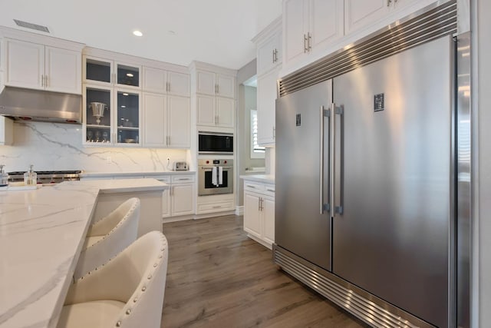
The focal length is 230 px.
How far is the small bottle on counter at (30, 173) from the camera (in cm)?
197.4
